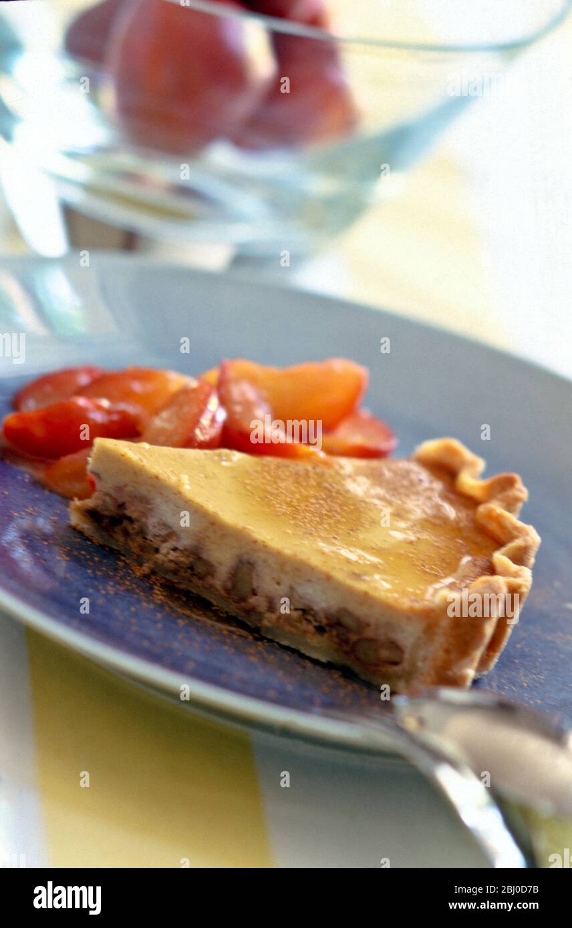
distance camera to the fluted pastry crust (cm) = 38.8
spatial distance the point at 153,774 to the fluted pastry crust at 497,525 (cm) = 11.1
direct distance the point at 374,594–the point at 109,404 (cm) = 10.2
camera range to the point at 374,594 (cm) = 34.5
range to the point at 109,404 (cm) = 41.1
